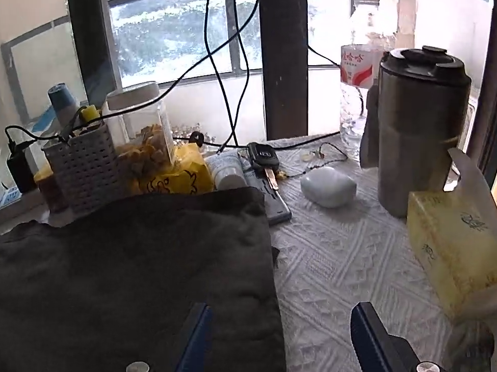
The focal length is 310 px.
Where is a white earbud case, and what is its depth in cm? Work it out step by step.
Location: (330, 186)
Opposite edges: (304, 176), (353, 200)
Size in pixels = √((353 - 304)² + (200 - 176)²) = 55 px
Real size ≈ 6.2 cm
Distance = focal length × real size / size in pixels = 310 × 6.2 / 55 = 34.9 cm
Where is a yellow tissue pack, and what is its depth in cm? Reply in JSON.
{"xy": [465, 250], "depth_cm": 20.9}
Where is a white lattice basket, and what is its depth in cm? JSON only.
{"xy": [85, 171], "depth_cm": 32.9}
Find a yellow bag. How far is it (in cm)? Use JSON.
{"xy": [177, 178], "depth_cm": 34.6}
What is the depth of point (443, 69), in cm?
21.4
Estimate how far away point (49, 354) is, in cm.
20.6
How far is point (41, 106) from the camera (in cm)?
156.9
